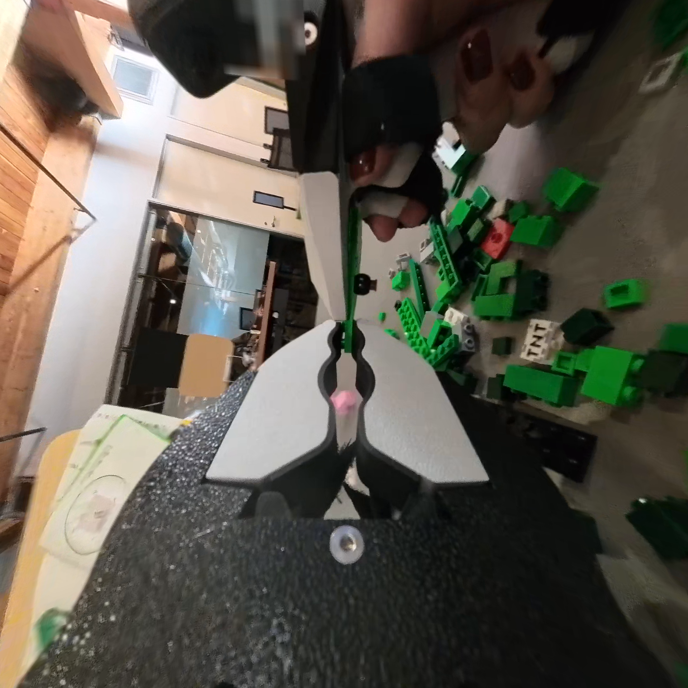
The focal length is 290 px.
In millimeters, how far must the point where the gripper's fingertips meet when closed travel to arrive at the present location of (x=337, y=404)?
203

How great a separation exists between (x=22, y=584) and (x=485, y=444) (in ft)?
2.01

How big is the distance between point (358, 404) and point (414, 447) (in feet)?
0.81

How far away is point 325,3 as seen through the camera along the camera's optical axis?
85 mm

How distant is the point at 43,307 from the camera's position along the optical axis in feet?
10.19

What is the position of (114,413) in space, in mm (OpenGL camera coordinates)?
(-329, -100, -414)

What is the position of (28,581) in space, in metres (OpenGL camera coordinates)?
(-0.408, -0.306, -0.373)

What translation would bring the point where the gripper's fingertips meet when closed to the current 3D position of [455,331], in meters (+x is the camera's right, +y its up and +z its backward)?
(0.061, -0.002, -0.015)

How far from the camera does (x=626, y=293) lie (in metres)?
0.09

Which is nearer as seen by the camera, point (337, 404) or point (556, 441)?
point (556, 441)

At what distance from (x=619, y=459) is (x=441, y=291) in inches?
4.54

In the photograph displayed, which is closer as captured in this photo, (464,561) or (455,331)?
(464,561)

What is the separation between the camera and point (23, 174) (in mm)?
3034

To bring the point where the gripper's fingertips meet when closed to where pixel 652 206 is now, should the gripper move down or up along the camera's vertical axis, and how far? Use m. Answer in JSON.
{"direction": "up", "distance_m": 0.033}

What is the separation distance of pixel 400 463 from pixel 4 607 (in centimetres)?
339.7

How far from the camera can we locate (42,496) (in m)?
0.39

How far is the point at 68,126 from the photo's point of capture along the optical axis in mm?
3359

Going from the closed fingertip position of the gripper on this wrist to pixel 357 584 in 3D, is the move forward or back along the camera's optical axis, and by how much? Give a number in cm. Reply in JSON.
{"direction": "back", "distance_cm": 9.9}

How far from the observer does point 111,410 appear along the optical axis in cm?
41.7

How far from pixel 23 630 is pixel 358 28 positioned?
680 mm

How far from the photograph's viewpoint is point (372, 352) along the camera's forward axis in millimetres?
104

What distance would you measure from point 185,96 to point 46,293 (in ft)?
10.14

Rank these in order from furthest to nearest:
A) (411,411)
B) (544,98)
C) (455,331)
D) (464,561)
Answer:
1. (455,331)
2. (544,98)
3. (411,411)
4. (464,561)

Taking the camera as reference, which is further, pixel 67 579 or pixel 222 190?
pixel 222 190

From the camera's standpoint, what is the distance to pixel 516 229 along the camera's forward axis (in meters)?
0.13

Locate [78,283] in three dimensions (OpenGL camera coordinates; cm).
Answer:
(-303.6, 69.4, -329.8)

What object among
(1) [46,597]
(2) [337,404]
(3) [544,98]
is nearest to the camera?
(3) [544,98]
